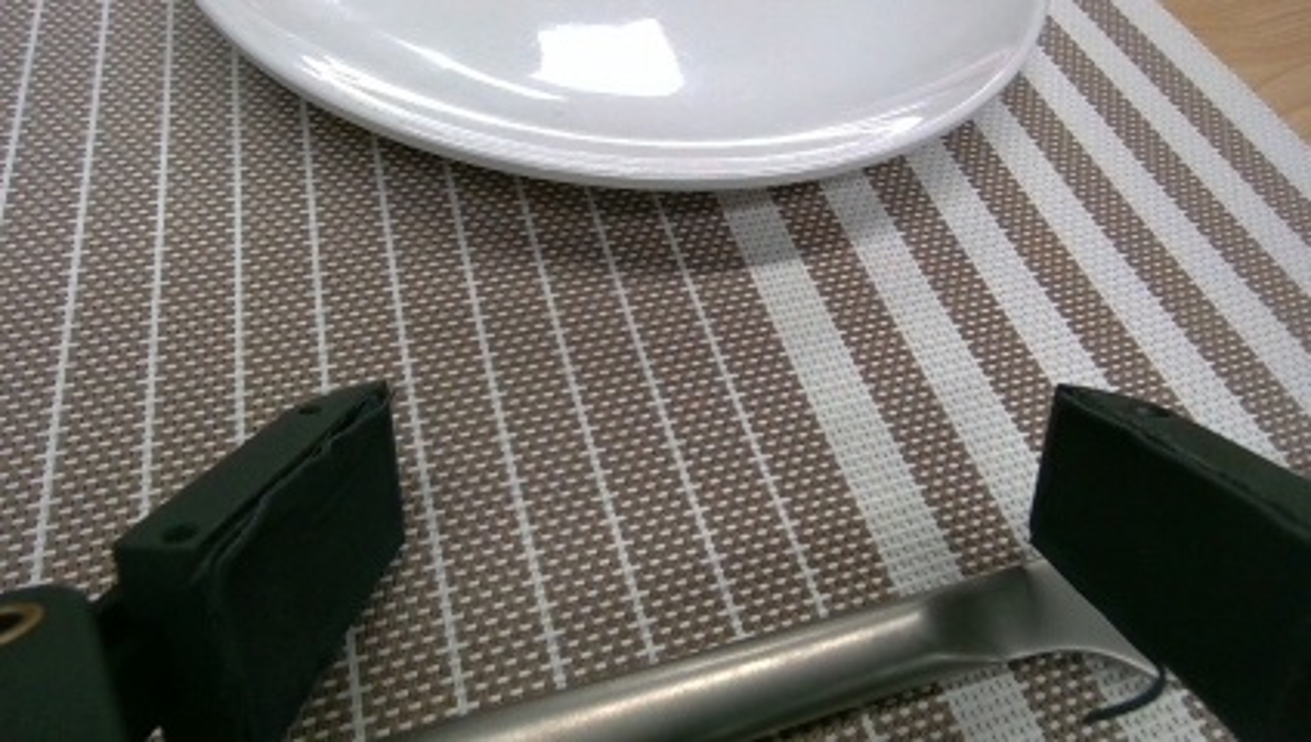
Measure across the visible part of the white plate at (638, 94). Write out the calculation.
Actual span ~ 12.8 cm
Opposite edges: (304, 94), (994, 94)
Span in pixels = 994 - 304 = 690 px
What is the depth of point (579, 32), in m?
0.152
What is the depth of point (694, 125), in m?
0.142
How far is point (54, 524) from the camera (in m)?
0.093
